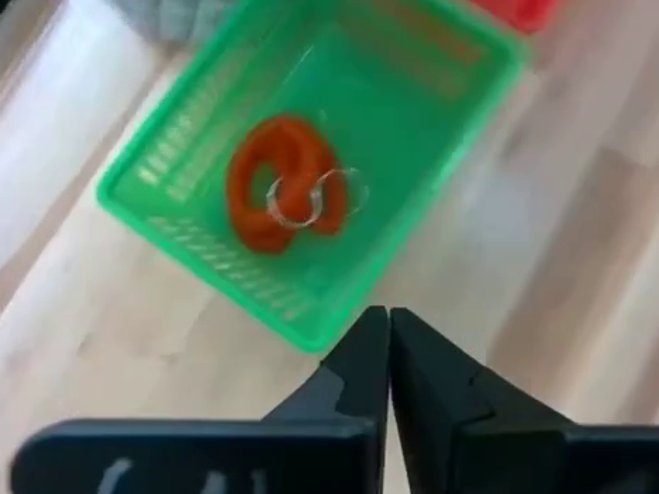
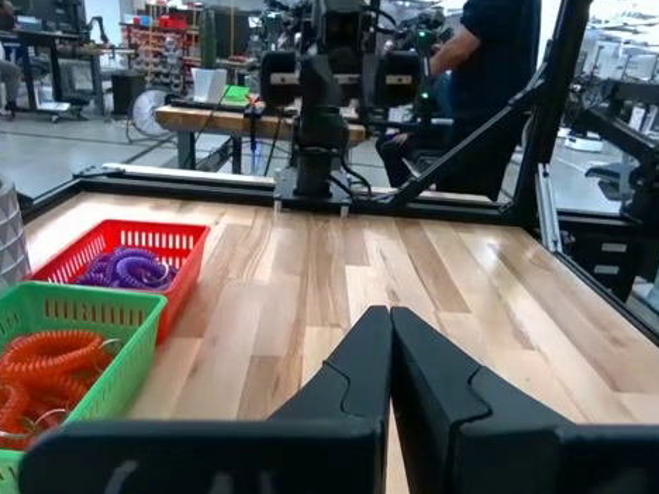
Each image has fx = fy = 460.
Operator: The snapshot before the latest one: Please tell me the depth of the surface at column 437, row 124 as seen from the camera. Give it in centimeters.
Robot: 23.8 cm, roughly.
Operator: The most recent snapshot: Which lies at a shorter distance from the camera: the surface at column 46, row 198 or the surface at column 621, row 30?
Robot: That's the surface at column 46, row 198.
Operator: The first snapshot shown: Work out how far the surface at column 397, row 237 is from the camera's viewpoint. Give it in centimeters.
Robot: About 18.2 cm from the camera.
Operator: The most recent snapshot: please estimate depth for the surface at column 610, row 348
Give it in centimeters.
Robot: It's roughly 43.8 cm from the lens.
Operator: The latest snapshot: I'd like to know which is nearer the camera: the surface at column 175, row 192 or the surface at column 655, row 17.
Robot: the surface at column 175, row 192
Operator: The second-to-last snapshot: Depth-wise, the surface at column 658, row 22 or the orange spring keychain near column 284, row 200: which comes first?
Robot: Pretty sure it's the orange spring keychain near column 284, row 200.
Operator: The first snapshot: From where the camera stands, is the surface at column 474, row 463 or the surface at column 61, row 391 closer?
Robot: The surface at column 474, row 463.
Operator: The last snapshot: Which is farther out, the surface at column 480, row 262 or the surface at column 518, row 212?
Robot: The surface at column 518, row 212, by depth.
